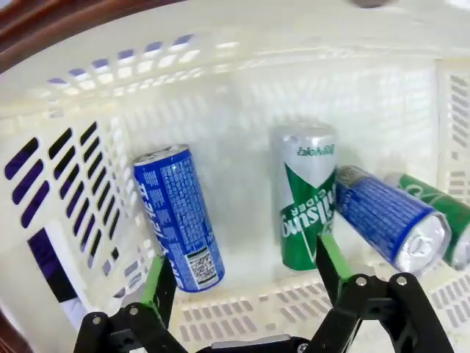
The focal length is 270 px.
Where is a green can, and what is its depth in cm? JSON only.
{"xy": [305, 147], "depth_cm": 20.8}
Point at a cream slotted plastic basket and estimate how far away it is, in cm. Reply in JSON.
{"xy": [265, 84], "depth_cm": 23.2}
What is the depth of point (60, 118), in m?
0.135
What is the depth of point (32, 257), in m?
0.094
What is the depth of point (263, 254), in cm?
28.7
